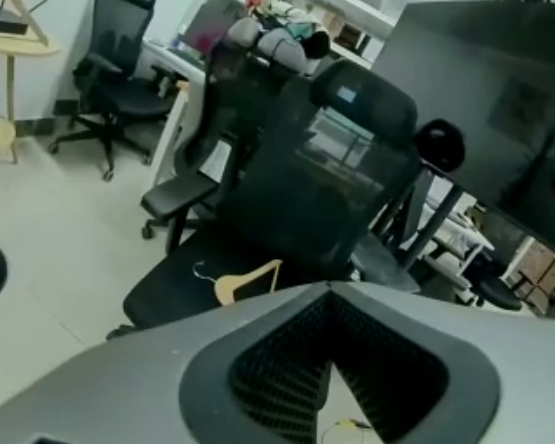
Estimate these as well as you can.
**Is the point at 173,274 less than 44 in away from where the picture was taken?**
yes

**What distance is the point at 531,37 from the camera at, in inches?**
approx. 17.2 in

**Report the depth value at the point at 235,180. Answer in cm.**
approx. 111.3 cm

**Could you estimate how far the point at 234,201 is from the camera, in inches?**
approx. 35.3 in

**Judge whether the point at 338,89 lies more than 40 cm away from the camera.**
yes

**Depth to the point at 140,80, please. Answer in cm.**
approx. 174.7 cm

